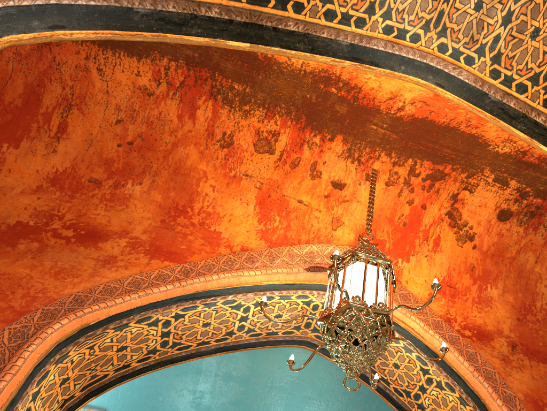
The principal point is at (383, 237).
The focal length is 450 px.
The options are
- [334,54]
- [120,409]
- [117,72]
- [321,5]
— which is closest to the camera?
[321,5]

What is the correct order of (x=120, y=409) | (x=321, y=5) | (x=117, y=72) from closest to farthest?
(x=321, y=5)
(x=117, y=72)
(x=120, y=409)

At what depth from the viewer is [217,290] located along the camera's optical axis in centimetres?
393

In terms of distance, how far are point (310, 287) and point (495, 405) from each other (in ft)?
6.58

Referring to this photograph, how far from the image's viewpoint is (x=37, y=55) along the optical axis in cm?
390

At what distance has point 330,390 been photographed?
5734mm

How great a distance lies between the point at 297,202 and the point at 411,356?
1.90 meters

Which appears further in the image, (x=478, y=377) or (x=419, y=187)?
(x=419, y=187)

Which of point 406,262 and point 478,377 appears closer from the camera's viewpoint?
point 478,377

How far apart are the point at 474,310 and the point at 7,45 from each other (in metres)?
4.10

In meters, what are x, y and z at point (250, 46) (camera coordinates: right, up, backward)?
(-0.76, 1.08, -2.56)

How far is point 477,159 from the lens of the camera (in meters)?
4.40

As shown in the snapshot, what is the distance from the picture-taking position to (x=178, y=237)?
4080 millimetres

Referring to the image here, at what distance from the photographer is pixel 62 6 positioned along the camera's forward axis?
191 centimetres

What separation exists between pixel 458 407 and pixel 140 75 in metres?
4.19

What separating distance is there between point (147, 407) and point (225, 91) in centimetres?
447

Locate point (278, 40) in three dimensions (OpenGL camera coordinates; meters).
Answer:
(-0.62, 1.13, -2.61)

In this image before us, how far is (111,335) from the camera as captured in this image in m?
3.58

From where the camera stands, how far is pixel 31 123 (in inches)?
157

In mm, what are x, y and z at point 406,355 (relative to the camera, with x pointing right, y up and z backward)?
(247, -1157, -4492)

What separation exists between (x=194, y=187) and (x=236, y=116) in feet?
2.49

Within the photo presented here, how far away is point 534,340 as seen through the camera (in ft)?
15.6

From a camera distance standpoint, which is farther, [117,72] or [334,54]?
[117,72]
